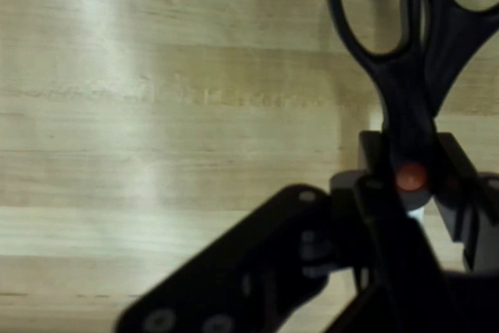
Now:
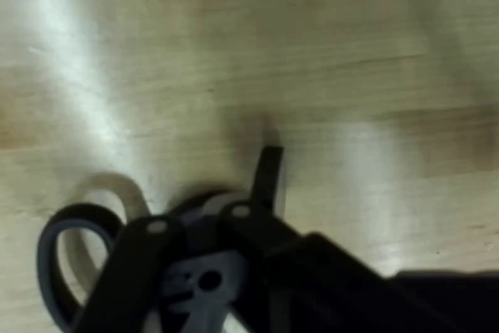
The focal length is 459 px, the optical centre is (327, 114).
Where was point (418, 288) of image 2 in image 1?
on the gripper
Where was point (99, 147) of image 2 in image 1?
hidden
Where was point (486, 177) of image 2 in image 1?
out of view
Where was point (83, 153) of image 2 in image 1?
hidden
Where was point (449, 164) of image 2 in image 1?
out of view
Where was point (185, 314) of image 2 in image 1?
on the gripper
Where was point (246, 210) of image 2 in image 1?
on the gripper
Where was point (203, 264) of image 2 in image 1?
on the gripper
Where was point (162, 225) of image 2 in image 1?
on the gripper
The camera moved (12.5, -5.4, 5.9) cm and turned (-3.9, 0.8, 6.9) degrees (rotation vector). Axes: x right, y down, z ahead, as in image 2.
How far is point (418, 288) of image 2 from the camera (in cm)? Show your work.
Match in image 1: it moves with the camera, so can't triangulate
Estimated depth ≈ 8.8 cm
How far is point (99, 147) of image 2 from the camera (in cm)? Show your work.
Match in image 1: hidden, so can't triangulate
Estimated depth ≈ 14.8 cm
